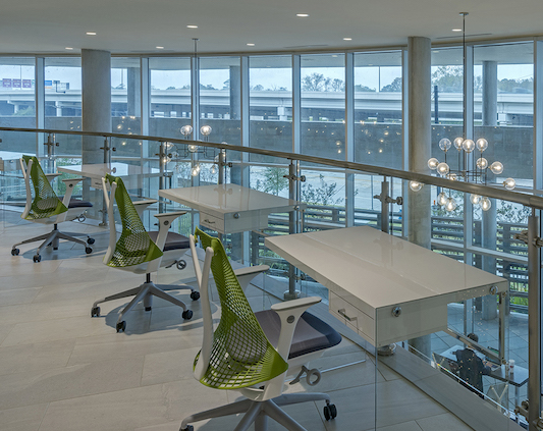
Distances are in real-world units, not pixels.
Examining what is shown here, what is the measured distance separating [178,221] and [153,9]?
3665mm

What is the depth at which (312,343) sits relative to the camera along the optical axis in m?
2.40

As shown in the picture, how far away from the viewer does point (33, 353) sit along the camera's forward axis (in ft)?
11.8

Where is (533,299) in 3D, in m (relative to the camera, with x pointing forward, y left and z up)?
(2.22, -0.97, -0.31)

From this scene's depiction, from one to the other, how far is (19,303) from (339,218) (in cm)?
248

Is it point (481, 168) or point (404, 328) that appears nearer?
point (404, 328)

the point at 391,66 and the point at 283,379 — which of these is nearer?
the point at 283,379

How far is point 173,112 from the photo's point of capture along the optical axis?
14.1m

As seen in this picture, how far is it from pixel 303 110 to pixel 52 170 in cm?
658

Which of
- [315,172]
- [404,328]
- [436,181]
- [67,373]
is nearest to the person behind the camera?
[404,328]

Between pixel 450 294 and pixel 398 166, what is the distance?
1000cm

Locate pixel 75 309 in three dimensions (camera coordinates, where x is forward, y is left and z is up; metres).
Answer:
(4.39, 1.37, -0.66)

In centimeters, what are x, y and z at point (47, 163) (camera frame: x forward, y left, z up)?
(751, 266, 62)

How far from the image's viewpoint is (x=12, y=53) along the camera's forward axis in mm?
14223

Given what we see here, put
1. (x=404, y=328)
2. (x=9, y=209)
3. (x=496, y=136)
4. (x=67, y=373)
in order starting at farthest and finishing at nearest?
(x=496, y=136) → (x=9, y=209) → (x=67, y=373) → (x=404, y=328)

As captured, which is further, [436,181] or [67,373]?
[67,373]

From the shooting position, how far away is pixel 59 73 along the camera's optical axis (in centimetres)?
1452

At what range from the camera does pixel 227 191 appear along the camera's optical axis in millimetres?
4730

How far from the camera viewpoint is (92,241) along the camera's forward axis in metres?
6.25

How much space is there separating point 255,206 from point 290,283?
0.57 meters

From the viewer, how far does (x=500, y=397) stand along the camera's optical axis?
7.75 feet

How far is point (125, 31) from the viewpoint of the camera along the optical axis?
9.99 metres

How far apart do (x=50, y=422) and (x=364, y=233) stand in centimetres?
171
